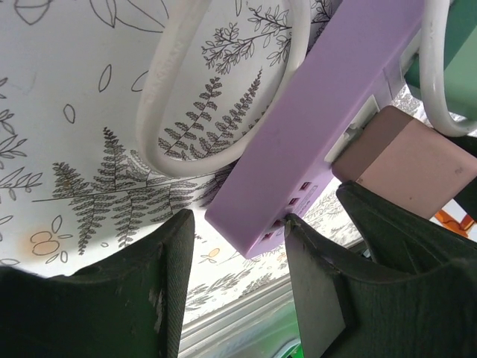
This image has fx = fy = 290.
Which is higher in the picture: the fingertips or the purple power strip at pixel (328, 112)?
the purple power strip at pixel (328, 112)
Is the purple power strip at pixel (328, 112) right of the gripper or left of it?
right
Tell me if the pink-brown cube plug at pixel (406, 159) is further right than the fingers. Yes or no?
yes
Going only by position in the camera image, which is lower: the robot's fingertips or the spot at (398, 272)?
the spot at (398, 272)
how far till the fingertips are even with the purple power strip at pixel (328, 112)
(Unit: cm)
about 1.6 centimeters
